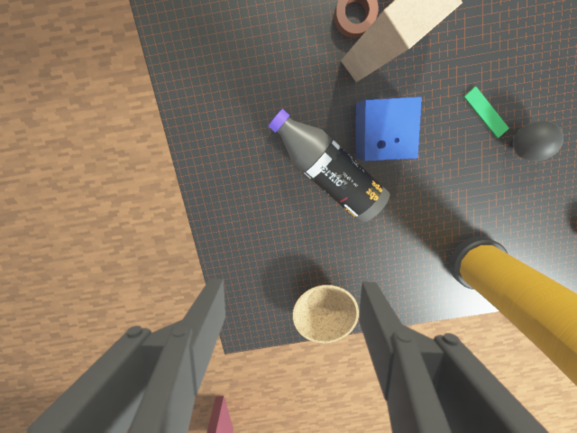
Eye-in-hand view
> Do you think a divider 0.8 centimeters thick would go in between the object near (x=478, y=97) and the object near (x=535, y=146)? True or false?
True.
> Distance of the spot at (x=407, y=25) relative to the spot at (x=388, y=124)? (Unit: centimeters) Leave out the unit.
16.0
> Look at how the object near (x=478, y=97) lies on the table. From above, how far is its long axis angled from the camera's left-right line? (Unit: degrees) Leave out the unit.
44
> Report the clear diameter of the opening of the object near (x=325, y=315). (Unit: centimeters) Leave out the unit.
9.9
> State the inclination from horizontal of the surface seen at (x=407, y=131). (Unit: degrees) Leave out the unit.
0
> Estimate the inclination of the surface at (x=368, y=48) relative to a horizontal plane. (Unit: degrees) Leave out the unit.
90
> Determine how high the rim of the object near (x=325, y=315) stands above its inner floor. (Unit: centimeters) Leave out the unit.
3.9
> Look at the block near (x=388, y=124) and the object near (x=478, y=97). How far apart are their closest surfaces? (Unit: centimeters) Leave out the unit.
8.5
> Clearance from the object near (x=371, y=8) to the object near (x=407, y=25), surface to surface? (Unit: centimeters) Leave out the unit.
0.6
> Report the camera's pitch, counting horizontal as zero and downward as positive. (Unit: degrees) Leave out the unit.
74
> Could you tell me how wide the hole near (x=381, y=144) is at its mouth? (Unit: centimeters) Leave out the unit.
1.2
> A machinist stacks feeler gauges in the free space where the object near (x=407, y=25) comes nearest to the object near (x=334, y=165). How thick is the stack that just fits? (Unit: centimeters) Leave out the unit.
8.3
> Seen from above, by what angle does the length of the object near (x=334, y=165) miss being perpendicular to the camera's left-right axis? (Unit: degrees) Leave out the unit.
44
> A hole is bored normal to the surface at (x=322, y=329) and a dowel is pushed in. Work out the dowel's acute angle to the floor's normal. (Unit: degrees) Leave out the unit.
59
